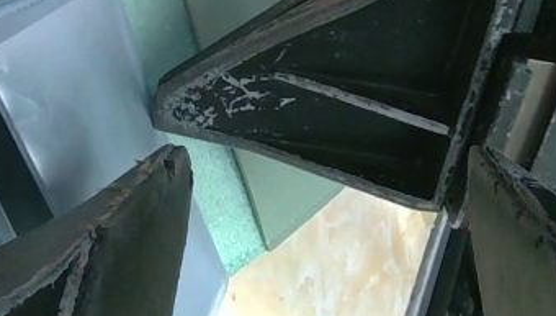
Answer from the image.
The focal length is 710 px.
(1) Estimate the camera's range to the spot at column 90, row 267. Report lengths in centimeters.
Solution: Close to 9.2 cm.
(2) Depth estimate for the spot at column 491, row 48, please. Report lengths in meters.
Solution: It's roughly 0.160 m from the lens.
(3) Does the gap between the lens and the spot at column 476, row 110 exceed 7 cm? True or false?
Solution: True.
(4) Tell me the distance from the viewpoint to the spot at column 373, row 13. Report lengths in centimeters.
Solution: Around 17.0 cm.
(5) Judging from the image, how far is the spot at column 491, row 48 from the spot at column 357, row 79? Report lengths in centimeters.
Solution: They're about 3.6 cm apart.
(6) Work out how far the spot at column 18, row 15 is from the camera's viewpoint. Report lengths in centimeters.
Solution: It's about 16.0 cm away.
